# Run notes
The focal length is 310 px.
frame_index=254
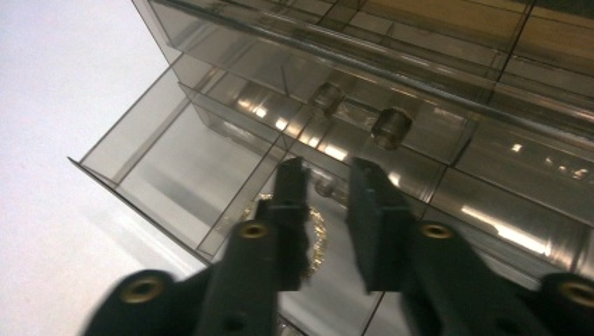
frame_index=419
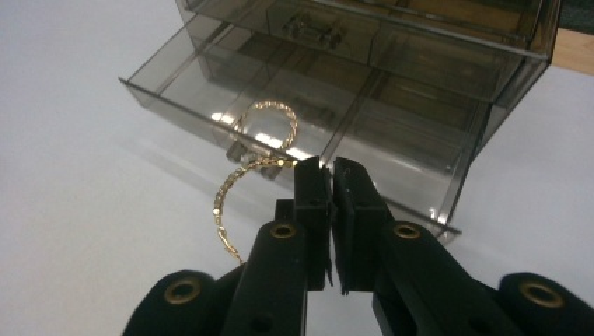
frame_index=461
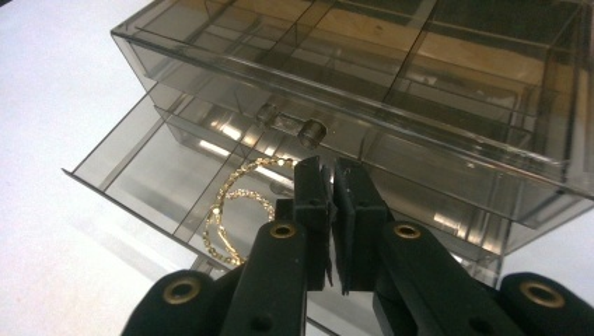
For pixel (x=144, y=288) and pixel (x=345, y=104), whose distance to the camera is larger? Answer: pixel (x=144, y=288)
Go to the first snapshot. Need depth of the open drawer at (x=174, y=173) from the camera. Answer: approximately 8.2 inches
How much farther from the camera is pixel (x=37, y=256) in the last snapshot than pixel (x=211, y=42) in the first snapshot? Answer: 3.1 inches
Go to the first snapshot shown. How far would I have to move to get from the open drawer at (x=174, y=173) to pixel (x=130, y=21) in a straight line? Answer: approximately 7.9 inches
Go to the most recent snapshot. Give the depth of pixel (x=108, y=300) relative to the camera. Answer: approximately 7.6 inches
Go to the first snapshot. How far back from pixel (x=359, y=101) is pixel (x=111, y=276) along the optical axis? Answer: approximately 2.7 inches
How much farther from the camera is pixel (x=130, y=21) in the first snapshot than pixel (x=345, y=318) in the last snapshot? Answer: 5.0 inches
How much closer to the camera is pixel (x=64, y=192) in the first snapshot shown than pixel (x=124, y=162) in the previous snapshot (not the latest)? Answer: 1.5 inches
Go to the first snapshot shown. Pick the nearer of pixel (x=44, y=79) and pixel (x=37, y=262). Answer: pixel (x=37, y=262)
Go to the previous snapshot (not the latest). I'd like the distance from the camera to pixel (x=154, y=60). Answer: approximately 8.6 inches
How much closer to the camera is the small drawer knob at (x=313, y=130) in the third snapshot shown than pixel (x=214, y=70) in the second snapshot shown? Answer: 5.3 inches
